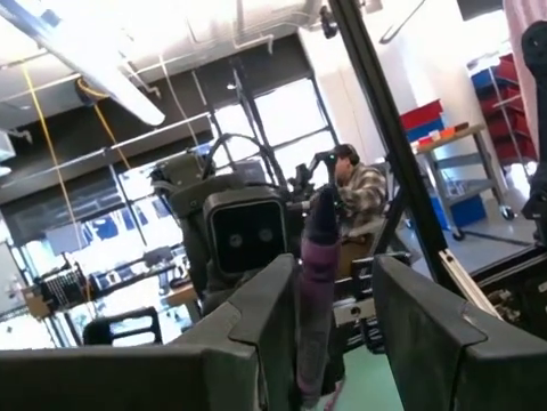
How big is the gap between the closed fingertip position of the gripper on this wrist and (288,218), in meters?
0.14

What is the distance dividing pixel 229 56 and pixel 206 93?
0.49 m

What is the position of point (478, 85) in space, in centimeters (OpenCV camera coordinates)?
(199.7, -117.5, 346.1)

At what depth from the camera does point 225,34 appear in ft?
12.26

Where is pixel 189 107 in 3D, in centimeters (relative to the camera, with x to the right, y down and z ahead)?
(-87.6, -102.8, 397.6)

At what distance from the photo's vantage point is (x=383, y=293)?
0.09 m

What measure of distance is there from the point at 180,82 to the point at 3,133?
184.9 centimetres

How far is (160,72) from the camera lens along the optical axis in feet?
12.90

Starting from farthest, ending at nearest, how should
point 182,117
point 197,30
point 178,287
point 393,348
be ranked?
point 182,117 > point 197,30 > point 178,287 > point 393,348

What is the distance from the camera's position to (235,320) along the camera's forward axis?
68 mm

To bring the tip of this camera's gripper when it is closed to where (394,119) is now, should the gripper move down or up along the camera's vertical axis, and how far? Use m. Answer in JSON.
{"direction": "up", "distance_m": 0.161}

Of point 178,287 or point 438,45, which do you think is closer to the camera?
point 178,287

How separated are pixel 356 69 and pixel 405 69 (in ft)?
11.94

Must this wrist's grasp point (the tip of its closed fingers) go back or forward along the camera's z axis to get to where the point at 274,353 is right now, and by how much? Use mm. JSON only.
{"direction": "back", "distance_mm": 37}

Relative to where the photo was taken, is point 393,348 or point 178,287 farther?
point 178,287

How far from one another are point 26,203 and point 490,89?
4.73 metres

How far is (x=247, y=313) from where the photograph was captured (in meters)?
0.07

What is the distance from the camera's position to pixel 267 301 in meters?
0.08

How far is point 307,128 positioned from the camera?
3.85 metres

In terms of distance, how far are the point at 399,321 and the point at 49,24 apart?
264.3cm

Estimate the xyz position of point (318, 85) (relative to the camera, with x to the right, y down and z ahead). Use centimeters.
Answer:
(47.5, -125.7, 384.8)

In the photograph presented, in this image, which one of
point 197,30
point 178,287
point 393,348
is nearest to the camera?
point 393,348

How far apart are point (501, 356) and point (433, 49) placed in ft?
13.72

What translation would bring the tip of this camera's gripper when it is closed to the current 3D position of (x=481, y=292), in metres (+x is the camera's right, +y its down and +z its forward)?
(0.304, 0.115, 0.438)

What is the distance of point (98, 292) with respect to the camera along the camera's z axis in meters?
3.69

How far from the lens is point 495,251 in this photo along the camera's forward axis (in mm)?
2613

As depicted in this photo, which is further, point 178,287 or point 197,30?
point 197,30
